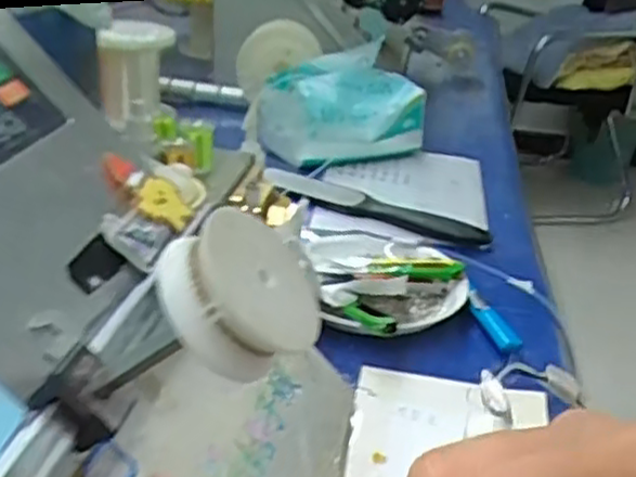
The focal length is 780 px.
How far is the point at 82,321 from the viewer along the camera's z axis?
12.09 inches

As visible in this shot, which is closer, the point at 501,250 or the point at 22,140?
the point at 22,140

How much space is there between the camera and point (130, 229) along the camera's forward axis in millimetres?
356

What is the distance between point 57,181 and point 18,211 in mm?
34

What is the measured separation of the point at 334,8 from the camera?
93.4cm

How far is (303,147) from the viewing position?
2.567 ft

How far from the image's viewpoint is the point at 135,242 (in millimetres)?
352

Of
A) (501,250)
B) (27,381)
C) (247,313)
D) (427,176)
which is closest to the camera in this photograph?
(247,313)

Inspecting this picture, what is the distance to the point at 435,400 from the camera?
0.47m

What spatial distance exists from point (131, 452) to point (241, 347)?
3.85 inches

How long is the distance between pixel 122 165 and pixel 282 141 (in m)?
0.41

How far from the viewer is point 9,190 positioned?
1.050 feet

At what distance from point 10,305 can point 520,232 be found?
48.6 centimetres

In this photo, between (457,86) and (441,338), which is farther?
(457,86)

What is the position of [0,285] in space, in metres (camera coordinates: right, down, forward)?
(-0.115, 0.017, 0.288)

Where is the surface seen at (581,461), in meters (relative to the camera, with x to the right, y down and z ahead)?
(0.053, 0.044, 0.154)

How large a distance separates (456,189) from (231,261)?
1.749 feet

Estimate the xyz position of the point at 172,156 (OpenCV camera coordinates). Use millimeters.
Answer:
(-89, -50, 488)

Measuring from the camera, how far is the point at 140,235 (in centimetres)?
35.7

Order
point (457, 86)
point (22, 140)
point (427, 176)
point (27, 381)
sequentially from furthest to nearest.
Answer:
point (457, 86), point (427, 176), point (22, 140), point (27, 381)

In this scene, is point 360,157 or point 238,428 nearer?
point 238,428

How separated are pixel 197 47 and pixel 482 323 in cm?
74.2

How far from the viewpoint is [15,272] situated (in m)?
0.30
